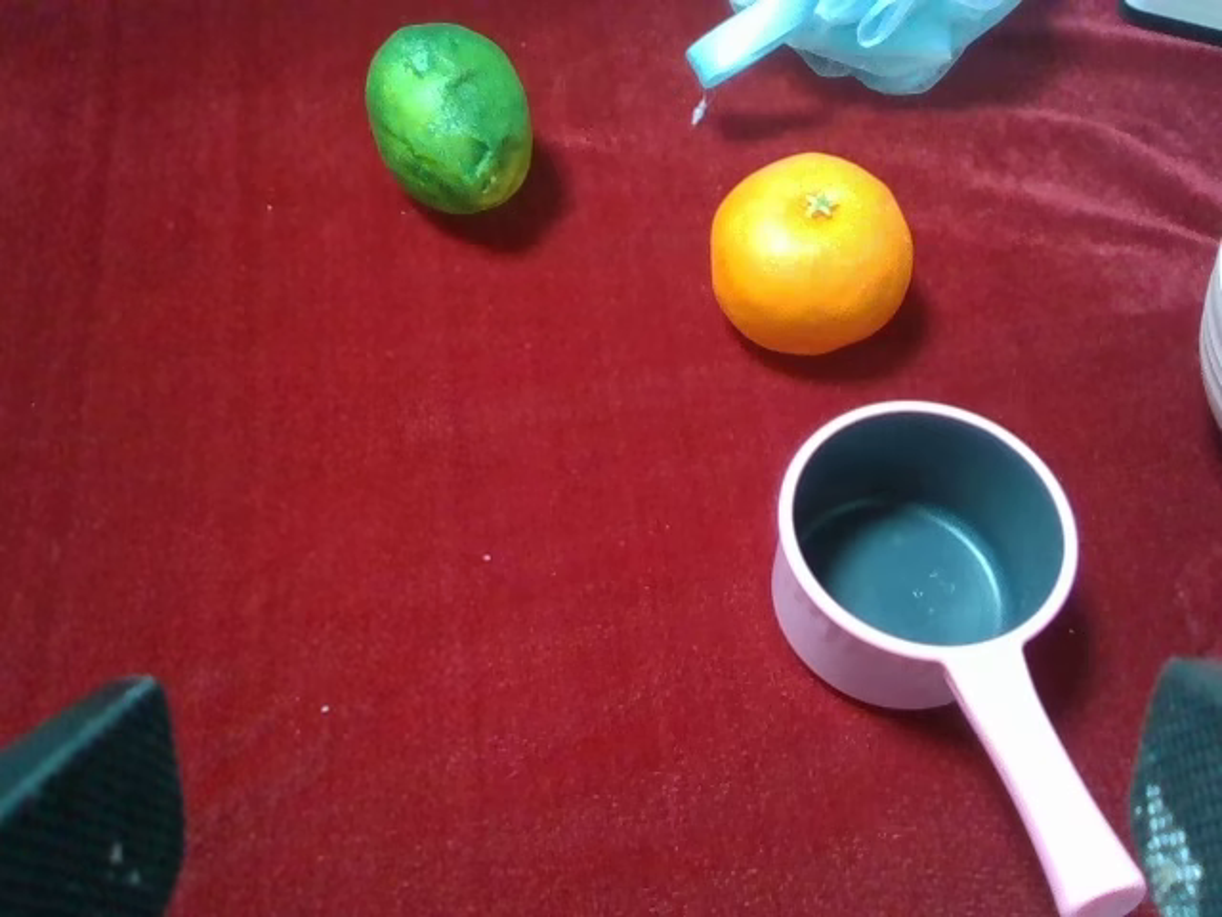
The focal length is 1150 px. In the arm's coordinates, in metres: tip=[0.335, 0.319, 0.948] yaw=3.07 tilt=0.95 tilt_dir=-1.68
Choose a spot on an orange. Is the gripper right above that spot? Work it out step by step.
Orange: pixel (812, 253)
Spot straight below the gripper: below the image
Gap right in the image ≈ 0.075 m
Gap up in the image ≈ 0.236 m
Image right, in the arm's axes = (cos(yaw), sin(yaw)) = (cos(3.07), sin(3.07)) = (-0.997, 0.072)
Image up, in the arm's axes = (-sin(yaw), cos(yaw)) = (-0.072, -0.997)
Move = gap right × image right + gap up × image up = 0.075 × (-0.997, 0.072) + 0.236 × (-0.072, -0.997) = (-0.092, -0.230) m
Goal = tip + move = (0.335, 0.319) + (-0.092, -0.230) = (0.243, 0.089) m
Distance to move = √((-0.092)² + (-0.230)²) = 0.248 m
Lined up (within 0.02 m)? 0.248 ≥ 0.02, so no
